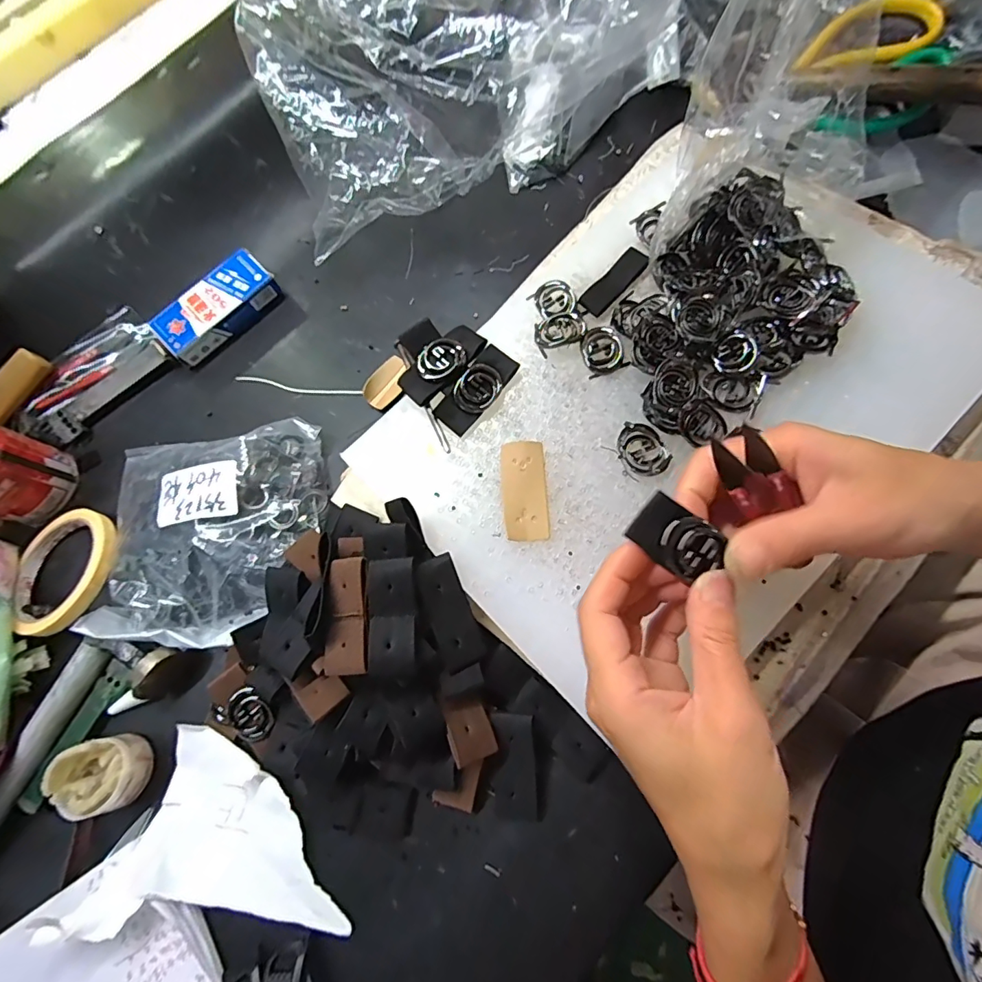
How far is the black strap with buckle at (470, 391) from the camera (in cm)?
31.9
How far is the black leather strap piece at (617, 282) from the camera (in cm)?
33.3
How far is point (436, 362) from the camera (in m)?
0.319
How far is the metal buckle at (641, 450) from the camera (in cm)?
29.8
